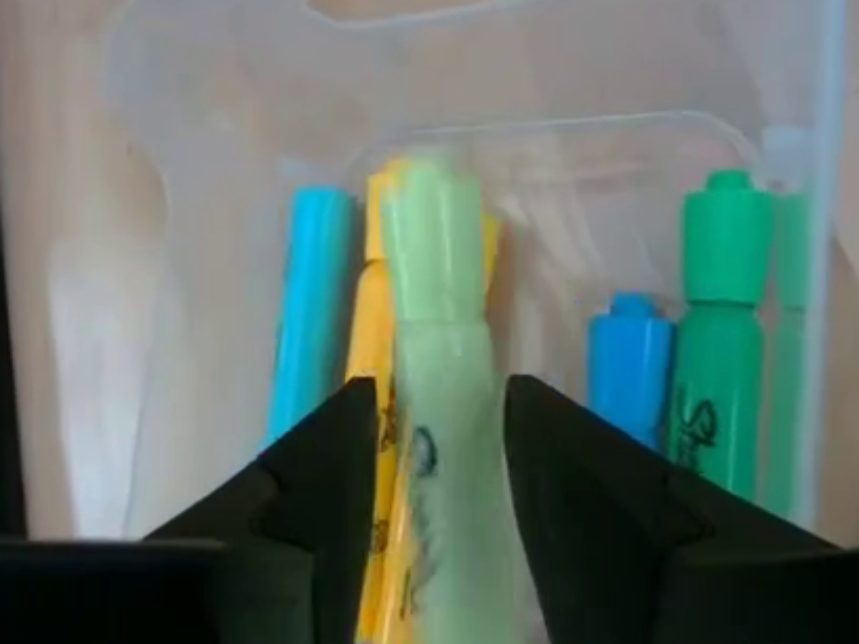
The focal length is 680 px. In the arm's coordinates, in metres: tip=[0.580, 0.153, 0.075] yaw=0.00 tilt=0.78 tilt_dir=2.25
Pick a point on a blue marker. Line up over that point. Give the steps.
Blue marker: at (628, 331)
Where the gripper would land: (583, 419)
Gap right in the picture ≈ 0.018 m
Gap up in the picture ≈ 0.017 m
Picture right, in the arm's axes = (cos(yaw), sin(yaw)) = (cos(0.00), sin(0.00)) = (1.000, 0.000)
Picture up, in the arm's axes = (-sin(yaw), cos(yaw)) = (0.000, 1.000)
Move = gap right × picture right + gap up × picture up = 0.018 × (1.000, 0.000) + 0.017 × (0.000, 1.000) = (0.018, 0.017) m
Target = tip + move = (0.580, 0.153) + (0.018, 0.017) = (0.598, 0.170) m
Distance to move = √(0.018² + 0.017²) = 0.025 m
Already lined up (within 0.02 m)? 0.025 ≥ 0.02, so no
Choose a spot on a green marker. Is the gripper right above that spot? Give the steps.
Green marker: at (727, 209)
Where the gripper would land: (583, 419)
Gap right in the picture ≈ 0.039 m
Gap up in the picture ≈ 0.040 m
Picture right, in the arm's axes = (cos(yaw), sin(yaw)) = (cos(0.00), sin(0.00)) = (1.000, 0.000)
Picture up, in the arm's axes = (-sin(yaw), cos(yaw)) = (0.000, 1.000)
Move = gap right × picture right + gap up × picture up = 0.039 × (1.000, 0.000) + 0.040 × (0.000, 1.000) = (0.039, 0.040) m
Target = tip + move = (0.580, 0.153) + (0.039, 0.040) = (0.619, 0.193) m
Distance to move = √(0.039² + 0.040²) = 0.056 m
Lined up (within 0.02 m)? 0.056 ≥ 0.02, so no
